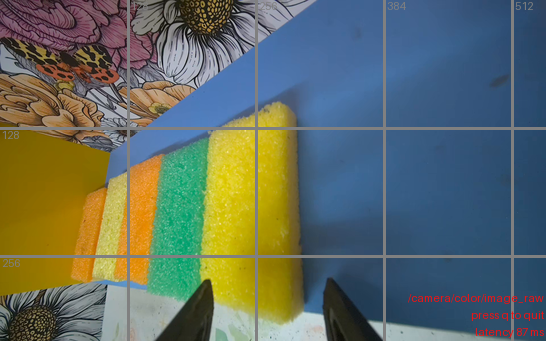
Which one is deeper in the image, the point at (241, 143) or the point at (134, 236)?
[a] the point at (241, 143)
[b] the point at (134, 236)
b
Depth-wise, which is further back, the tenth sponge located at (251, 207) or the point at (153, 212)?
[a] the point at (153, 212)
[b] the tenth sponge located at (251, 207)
a
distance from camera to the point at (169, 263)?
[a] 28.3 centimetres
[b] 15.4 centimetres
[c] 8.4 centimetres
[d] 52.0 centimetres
b
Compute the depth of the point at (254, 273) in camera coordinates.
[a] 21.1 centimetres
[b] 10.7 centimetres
b
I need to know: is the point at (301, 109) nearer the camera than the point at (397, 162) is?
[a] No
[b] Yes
a
